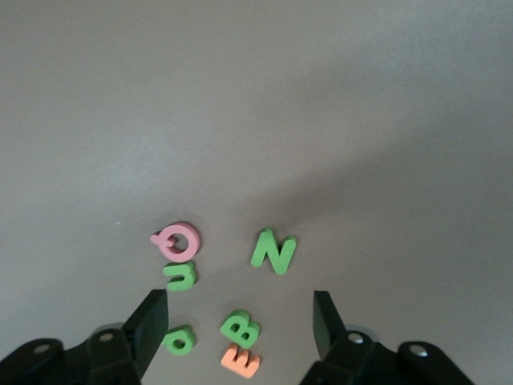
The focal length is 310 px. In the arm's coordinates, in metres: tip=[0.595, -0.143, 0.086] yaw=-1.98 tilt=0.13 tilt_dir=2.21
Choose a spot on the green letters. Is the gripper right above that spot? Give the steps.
Green letters: at (272, 252)
Where the gripper would land: (253, 251)
Offset right in the image ≈ 0.017 m
Offset up in the image ≈ 0.000 m
Image right, in the arm's axes = (cos(yaw), sin(yaw)) = (cos(-1.98), sin(-1.98)) = (-0.398, -0.917)
Image up, in the arm's axes = (-sin(yaw), cos(yaw)) = (0.917, -0.398)
Move = offset right × image right + offset up × image up = 0.017 × (-0.398, -0.917) + 0.000 × (0.917, -0.398) = (-0.007, -0.016) m
New position = tip + move = (0.595, -0.143) + (-0.007, -0.016) = (0.588, -0.159) m
Length of the move = √((-0.007)² + (-0.016)²) = 0.017 m
Lined up (within 0.02 m)? 0.017 < 0.02, so yes
